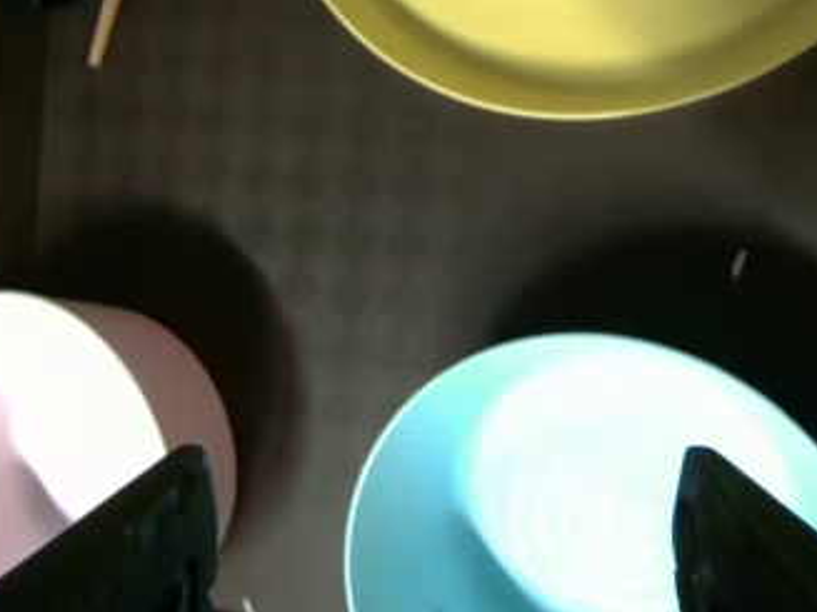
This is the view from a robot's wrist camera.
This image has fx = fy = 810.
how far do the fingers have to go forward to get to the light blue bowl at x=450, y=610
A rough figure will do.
About 8 cm

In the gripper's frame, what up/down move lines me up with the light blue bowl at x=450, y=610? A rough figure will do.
11 cm down

